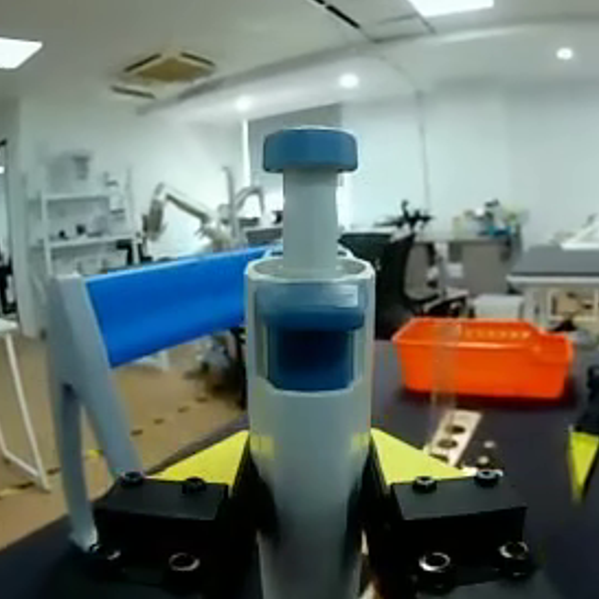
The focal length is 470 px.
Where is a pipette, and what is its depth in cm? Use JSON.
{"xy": [310, 459], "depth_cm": 7.5}
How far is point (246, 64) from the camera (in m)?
4.440
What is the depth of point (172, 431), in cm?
224.7
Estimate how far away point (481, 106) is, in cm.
500.7
